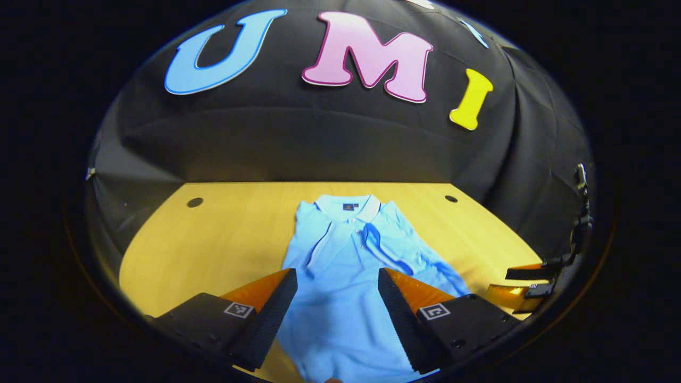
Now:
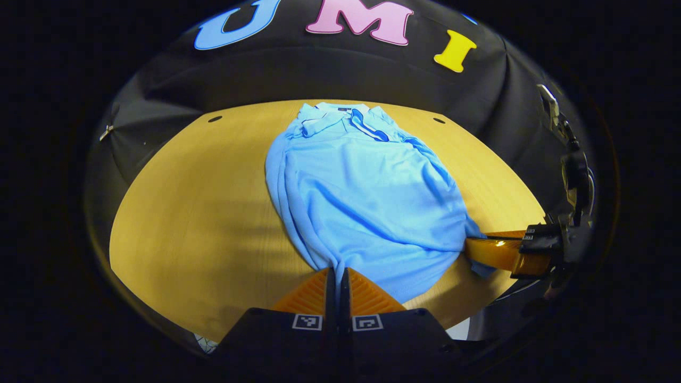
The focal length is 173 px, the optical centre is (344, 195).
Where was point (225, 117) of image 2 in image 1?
[208, 201]
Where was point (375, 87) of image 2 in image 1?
[384, 164]
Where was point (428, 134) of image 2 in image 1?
[449, 233]
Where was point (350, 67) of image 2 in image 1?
[356, 140]
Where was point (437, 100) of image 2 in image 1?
[447, 168]
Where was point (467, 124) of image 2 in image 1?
[474, 190]
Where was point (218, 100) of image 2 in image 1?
[199, 170]
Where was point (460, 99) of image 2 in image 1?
[470, 163]
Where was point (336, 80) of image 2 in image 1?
[338, 157]
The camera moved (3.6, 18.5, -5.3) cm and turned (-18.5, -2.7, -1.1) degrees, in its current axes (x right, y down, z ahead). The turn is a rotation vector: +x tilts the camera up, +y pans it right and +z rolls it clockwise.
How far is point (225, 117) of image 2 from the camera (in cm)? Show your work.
Same point in image 1: (208, 201)
Lens distortion: too large to triangulate
Depth ≈ 41.3 cm
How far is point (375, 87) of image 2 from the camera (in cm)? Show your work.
Same point in image 1: (384, 164)
Lens distortion: too large to triangulate
Depth ≈ 50.8 cm
